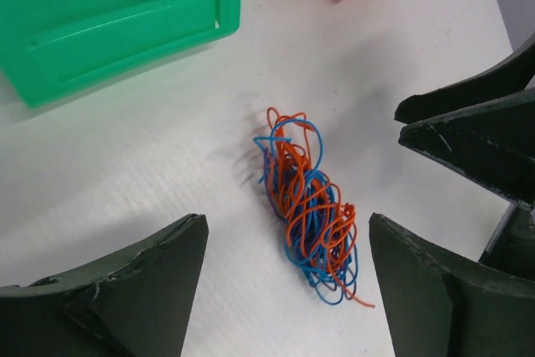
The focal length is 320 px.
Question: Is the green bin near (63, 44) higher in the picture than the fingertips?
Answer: Yes

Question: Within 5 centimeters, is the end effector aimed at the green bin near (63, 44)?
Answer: No

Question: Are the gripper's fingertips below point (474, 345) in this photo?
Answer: No

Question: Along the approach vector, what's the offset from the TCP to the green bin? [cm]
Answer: 4.9 centimeters

